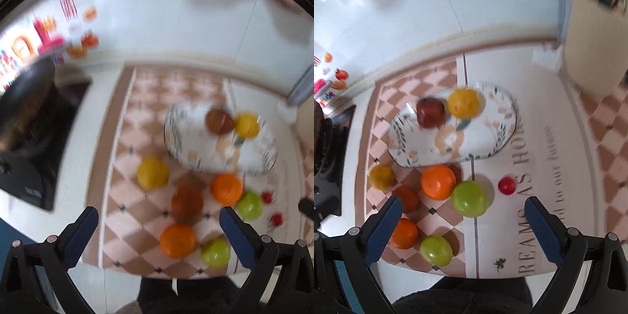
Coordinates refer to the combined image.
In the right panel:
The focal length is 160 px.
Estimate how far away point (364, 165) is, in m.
0.380
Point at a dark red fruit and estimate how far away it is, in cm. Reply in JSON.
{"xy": [430, 113], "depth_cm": 27.8}
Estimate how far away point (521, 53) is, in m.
0.327
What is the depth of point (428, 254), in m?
0.222
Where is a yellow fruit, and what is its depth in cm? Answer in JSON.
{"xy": [463, 103], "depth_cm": 25.9}
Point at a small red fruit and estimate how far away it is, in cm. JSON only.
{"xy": [506, 185], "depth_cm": 23.8}
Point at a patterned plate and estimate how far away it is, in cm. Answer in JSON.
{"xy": [490, 132], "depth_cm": 28.6}
